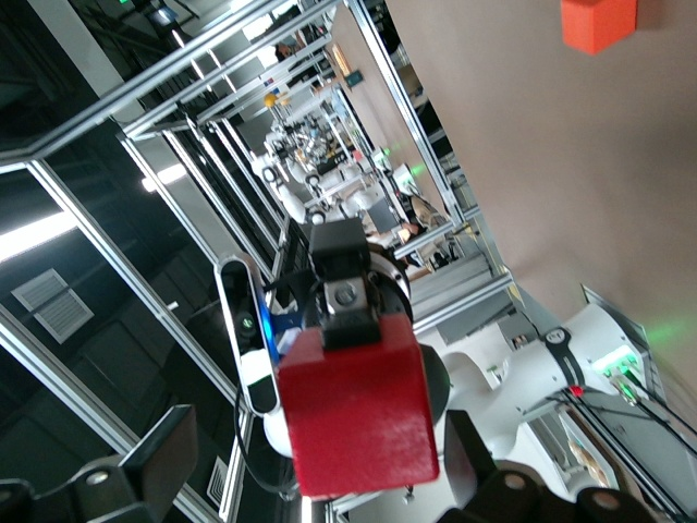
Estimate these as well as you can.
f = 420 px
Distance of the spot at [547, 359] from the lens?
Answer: 34.1 inches.
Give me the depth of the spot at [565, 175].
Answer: 29.7 inches.
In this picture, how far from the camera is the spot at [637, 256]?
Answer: 26.2 inches.
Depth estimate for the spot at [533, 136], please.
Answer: 31.4 inches.
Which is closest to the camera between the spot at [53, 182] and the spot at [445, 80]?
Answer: The spot at [445, 80].
